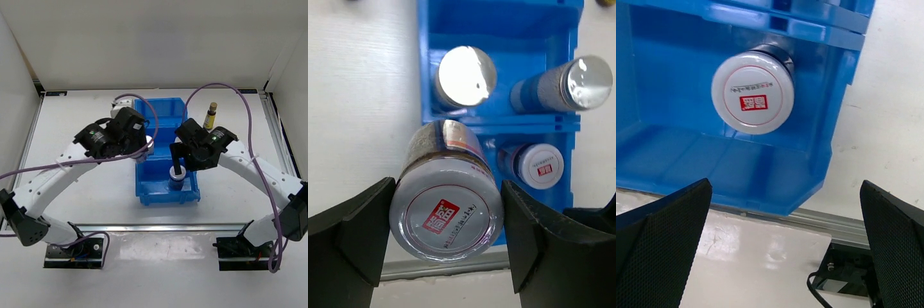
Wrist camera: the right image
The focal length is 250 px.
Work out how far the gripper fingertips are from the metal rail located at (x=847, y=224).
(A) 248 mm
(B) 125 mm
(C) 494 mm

A

